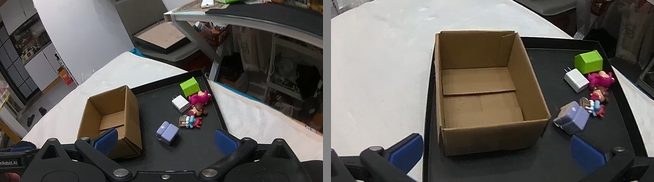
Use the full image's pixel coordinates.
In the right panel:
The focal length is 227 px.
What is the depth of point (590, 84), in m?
0.474
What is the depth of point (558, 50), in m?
0.545
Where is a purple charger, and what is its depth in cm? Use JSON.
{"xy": [571, 121], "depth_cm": 37.5}
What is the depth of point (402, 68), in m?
0.466
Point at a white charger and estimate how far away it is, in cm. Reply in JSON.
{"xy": [575, 79], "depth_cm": 46.4}
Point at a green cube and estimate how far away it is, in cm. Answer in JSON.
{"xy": [589, 62], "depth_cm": 46.9}
